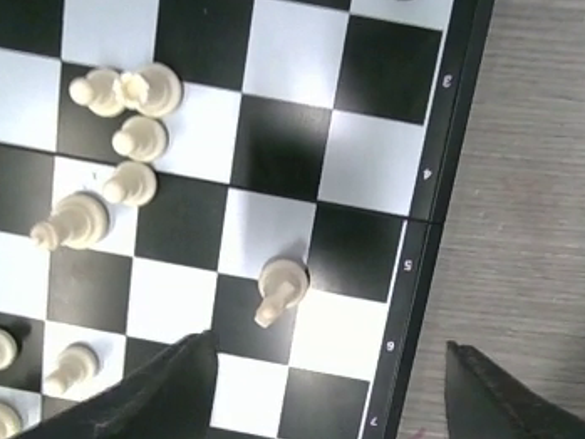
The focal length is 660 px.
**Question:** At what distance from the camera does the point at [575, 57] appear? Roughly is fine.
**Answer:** 0.23 metres

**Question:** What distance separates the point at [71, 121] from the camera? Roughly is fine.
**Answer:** 0.24 metres

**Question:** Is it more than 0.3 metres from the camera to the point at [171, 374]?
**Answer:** No

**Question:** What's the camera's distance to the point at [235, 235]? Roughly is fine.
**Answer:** 0.24 metres

